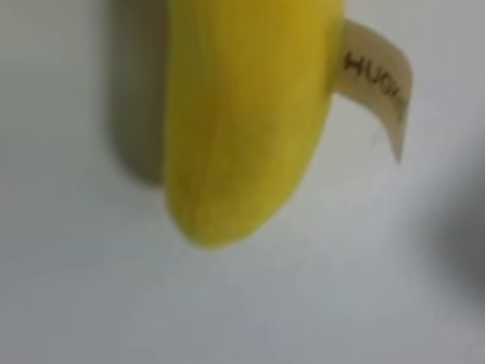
side offset from the fingertips to the banana near (231,8) - right: 0.6 inches
vertical error from the gripper's centerline to the banana near (231,8), wrist view - up: 0.5 inches
remaining TCP advance to the banana near (231,8) - 3.4 inches
